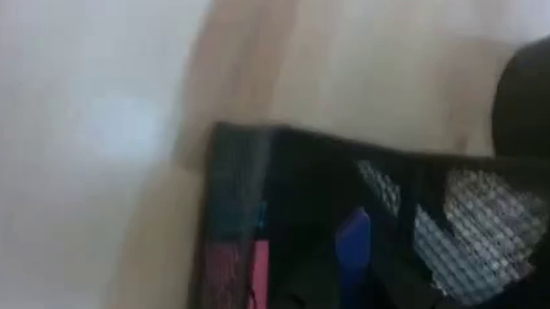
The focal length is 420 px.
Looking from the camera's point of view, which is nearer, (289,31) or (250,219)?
(250,219)

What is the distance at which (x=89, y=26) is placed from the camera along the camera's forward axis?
11.3 cm

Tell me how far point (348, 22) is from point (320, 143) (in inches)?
1.95

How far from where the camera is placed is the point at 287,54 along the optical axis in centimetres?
14.1

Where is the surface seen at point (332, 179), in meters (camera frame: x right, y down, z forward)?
(0.019, 0.008, 0.131)

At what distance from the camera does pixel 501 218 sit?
10.9 cm

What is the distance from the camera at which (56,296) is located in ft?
0.365

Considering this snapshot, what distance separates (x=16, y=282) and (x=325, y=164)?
0.089 m

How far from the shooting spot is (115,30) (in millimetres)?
116

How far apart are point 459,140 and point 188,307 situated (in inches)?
5.42

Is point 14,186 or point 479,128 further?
point 479,128

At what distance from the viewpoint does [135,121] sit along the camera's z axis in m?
0.119

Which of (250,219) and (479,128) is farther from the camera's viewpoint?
(479,128)

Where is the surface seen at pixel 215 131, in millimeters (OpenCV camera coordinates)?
(-18, -7, 130)

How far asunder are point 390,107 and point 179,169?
0.087 metres

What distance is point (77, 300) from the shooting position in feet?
0.373

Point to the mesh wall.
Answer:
(465, 232)

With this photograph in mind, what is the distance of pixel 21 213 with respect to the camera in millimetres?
107
